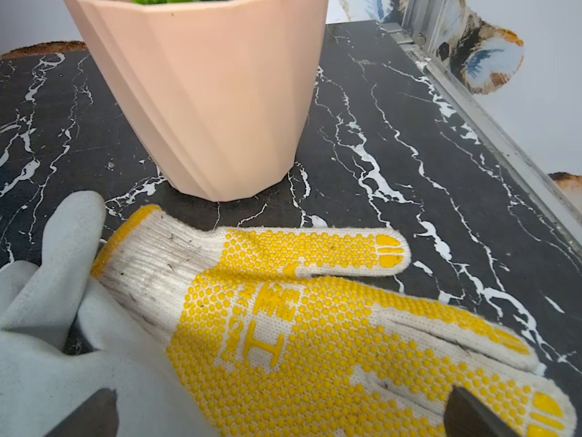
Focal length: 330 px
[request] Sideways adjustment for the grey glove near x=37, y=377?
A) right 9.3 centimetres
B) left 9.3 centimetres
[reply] B
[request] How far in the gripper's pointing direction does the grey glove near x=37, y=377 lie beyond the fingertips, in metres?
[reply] 0.023 metres
